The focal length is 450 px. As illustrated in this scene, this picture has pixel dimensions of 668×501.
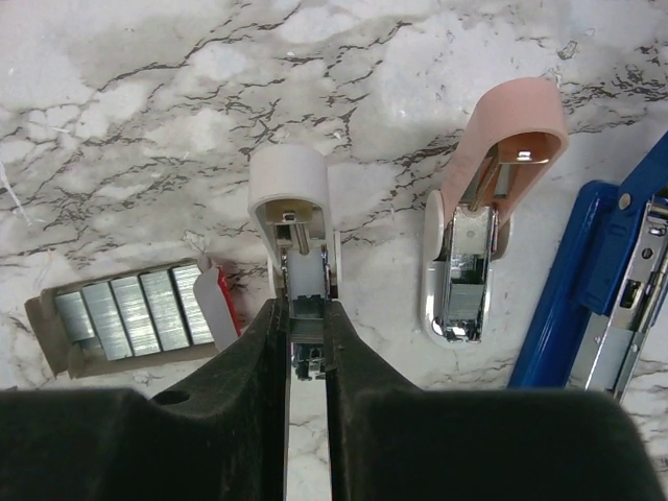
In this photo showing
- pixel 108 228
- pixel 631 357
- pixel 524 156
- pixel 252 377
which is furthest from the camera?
pixel 108 228

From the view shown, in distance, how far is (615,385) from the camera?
17.0 cm

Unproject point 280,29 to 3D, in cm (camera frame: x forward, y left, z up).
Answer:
(17.1, 2.0, 8.4)

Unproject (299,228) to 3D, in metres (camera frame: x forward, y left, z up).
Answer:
(0.136, 0.011, 0.007)

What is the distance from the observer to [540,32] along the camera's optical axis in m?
0.170

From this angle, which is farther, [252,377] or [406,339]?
[406,339]

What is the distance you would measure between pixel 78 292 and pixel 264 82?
0.384ft

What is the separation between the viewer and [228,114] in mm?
178

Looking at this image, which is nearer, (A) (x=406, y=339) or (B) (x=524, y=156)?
(B) (x=524, y=156)

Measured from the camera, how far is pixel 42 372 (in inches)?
7.93

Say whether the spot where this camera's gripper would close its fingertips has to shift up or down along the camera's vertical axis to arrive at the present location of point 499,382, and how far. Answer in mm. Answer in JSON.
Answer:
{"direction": "down", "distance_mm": 38}

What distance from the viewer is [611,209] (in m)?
0.172

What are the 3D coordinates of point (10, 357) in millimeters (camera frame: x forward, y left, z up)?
(200, 147, -49)

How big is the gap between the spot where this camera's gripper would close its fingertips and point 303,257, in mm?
23

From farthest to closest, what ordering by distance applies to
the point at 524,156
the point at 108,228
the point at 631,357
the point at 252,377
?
the point at 108,228 > the point at 631,357 > the point at 524,156 > the point at 252,377

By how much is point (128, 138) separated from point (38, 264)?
6.9cm

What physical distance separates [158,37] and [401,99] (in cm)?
9.7

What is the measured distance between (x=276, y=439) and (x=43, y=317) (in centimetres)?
14.0

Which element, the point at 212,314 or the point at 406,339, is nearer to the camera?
the point at 212,314

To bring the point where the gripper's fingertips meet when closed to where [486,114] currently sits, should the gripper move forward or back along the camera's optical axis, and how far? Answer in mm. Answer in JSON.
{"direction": "back", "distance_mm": 29}

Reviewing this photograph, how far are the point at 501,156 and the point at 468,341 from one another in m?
0.082

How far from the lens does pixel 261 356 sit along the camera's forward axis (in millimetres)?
94

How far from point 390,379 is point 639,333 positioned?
0.132m

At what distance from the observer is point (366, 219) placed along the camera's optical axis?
186mm

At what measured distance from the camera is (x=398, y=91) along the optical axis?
6.90 inches

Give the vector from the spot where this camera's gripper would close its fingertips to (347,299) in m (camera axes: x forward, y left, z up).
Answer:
(0.044, -0.014, -0.001)

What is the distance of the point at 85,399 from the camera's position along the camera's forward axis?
0.034 metres
